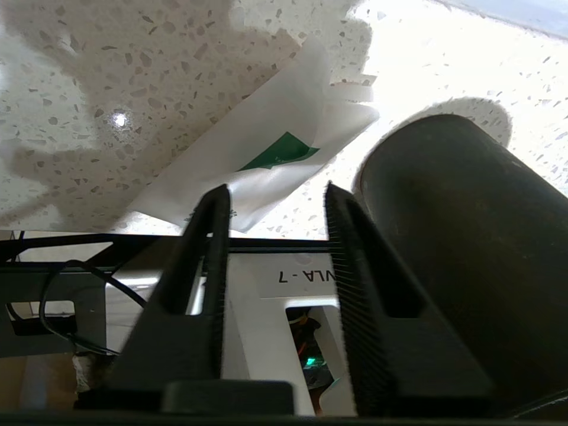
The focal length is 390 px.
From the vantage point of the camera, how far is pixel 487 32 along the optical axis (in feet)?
0.515

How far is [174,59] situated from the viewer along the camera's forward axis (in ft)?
0.421

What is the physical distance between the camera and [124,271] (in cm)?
31.5

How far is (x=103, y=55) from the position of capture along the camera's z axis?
12.1cm

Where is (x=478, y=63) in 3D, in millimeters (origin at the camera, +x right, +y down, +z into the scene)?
(79, -61, 166)

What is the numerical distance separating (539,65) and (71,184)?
0.680ft

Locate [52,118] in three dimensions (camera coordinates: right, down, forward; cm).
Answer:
(-8.3, -3.4, 13.0)

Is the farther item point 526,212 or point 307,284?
point 307,284

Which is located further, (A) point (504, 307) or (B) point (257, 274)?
(B) point (257, 274)

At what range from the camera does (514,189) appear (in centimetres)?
14.3

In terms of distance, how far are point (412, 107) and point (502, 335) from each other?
9.8cm

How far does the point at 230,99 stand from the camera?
0.145 m

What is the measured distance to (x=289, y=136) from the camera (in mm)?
135

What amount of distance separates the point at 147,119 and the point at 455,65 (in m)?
0.125

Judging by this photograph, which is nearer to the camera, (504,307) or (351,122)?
(504,307)

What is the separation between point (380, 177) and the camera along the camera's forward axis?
179 millimetres

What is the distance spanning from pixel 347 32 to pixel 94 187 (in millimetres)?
117
